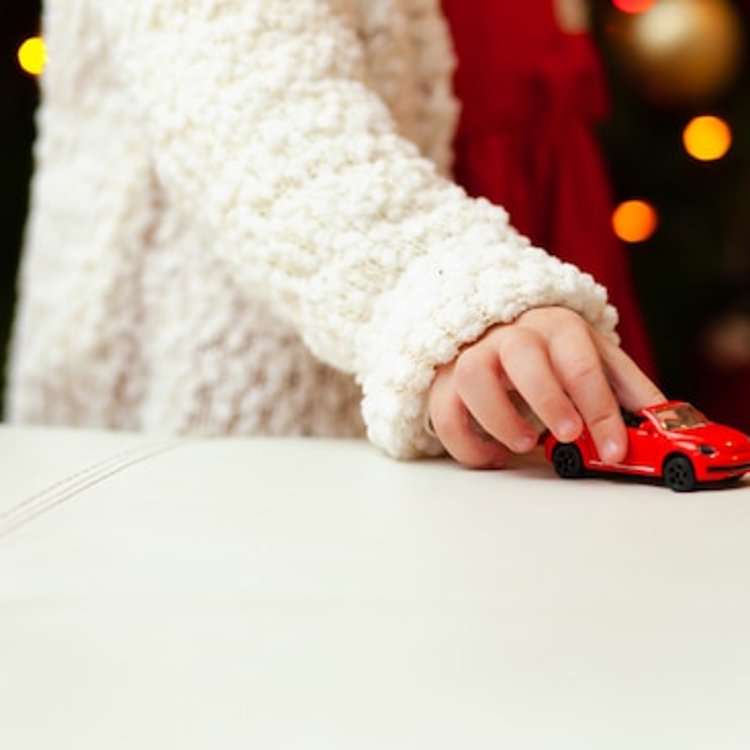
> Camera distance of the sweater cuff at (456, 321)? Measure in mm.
About 721 mm.
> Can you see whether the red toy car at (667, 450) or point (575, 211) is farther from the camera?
Point (575, 211) is further.
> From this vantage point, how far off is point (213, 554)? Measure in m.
It's 0.618 m away.
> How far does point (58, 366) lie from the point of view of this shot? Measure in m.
Looks like 0.914 m.
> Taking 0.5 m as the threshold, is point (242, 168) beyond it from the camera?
yes
